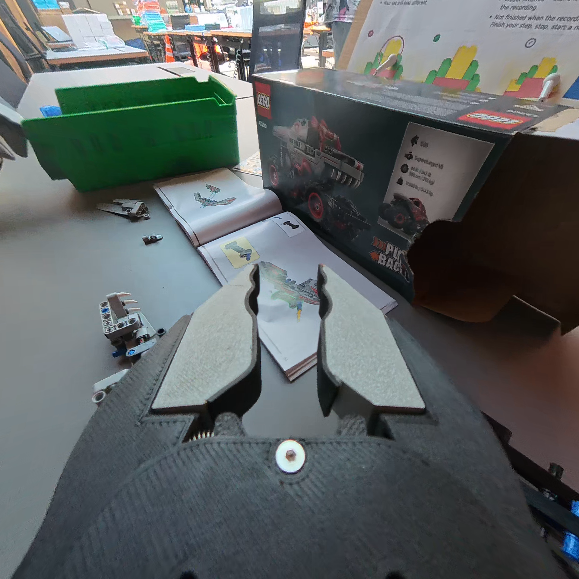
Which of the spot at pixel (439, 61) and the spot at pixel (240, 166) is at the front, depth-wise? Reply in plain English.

Of the spot at pixel (240, 166) and the spot at pixel (439, 61), the one nearer the lens is the spot at pixel (439, 61).

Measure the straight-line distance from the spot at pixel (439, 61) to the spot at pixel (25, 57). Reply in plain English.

Measured point to point, the spot at pixel (439, 61) and the spot at pixel (25, 57) are 5.375 metres apart.

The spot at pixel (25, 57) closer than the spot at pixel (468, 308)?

nope

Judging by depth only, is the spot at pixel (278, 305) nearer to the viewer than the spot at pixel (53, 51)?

yep

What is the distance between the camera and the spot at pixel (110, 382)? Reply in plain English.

The depth of the spot at pixel (110, 382) is 0.169 metres.

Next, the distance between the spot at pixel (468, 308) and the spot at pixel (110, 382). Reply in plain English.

A string stretched from the spot at pixel (468, 308) to the spot at pixel (110, 382) would measure 0.287 metres.

